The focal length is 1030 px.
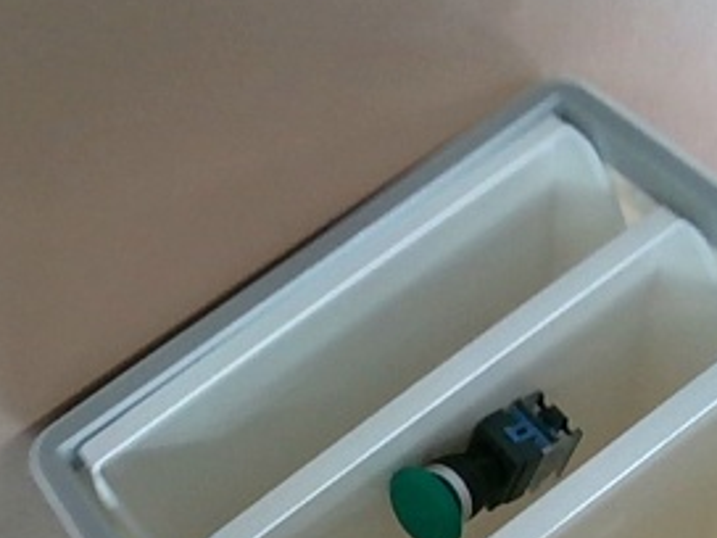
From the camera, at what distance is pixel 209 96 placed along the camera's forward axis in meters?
0.353

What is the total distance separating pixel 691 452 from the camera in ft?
1.272

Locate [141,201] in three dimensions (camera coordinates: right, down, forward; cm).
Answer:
(-7.7, -2.3, 36.3)

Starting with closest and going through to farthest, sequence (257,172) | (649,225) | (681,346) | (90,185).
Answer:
(90,185)
(257,172)
(649,225)
(681,346)

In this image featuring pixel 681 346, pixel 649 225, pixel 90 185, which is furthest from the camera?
pixel 681 346

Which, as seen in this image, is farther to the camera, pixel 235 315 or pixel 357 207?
pixel 357 207

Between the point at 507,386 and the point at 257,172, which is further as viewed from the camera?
the point at 507,386

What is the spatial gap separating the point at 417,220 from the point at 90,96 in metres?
0.161

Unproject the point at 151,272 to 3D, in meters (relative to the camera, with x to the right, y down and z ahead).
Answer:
(-0.079, 0.002, 0.390)

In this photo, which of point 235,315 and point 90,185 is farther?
point 235,315

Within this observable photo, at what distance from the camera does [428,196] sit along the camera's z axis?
0.441 m

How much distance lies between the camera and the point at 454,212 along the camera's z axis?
0.441 m

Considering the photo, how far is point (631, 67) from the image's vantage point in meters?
0.505

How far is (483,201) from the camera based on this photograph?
17.73 inches

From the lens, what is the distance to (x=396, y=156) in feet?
1.437

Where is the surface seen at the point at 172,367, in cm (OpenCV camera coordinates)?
(-7.5, 4.0, 40.6)

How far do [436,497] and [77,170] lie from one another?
19.8 cm

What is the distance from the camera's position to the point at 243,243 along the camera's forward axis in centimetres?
41.3

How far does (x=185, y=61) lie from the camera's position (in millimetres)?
337

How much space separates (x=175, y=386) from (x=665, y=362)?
0.225 m

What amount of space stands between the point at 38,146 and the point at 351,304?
0.518 feet

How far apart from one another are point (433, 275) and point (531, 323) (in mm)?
63

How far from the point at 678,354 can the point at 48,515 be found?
296mm
